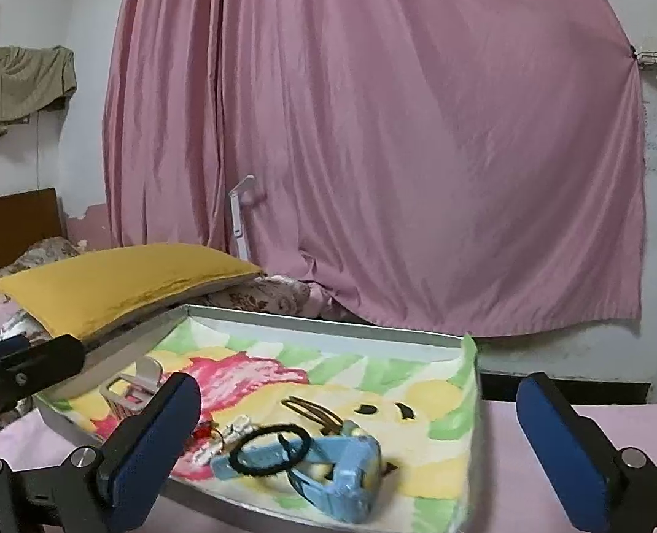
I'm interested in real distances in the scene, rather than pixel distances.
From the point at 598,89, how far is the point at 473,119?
1.559 ft

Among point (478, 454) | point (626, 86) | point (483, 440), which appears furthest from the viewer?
point (626, 86)

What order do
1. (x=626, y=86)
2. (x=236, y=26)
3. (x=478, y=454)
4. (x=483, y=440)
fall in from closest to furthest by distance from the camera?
(x=478, y=454) → (x=483, y=440) → (x=626, y=86) → (x=236, y=26)

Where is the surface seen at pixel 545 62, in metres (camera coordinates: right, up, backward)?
(0.706, 0.683, -0.964)

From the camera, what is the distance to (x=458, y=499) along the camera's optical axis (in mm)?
189

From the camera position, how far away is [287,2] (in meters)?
1.233

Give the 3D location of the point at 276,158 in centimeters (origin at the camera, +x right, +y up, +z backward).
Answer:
(-21.0, 43.0, -145.6)

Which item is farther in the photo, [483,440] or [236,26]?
[236,26]

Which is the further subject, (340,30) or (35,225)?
(35,225)

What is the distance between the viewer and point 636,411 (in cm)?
23.9

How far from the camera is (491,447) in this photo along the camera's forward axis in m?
0.242

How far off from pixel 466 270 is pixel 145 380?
1.175 meters

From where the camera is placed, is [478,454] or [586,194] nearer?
[478,454]

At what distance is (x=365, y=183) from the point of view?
52.13 inches

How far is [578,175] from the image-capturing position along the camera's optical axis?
1.034 metres

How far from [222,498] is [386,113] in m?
1.271

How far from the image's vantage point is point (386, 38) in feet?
3.748

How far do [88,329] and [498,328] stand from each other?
4.142 ft

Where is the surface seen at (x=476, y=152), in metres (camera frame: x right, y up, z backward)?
(0.485, 0.381, -1.143)

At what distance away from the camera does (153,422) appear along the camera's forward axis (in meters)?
0.083

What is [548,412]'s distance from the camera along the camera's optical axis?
0.086 metres

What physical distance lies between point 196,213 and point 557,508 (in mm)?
1688

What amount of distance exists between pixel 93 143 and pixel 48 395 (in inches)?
87.18
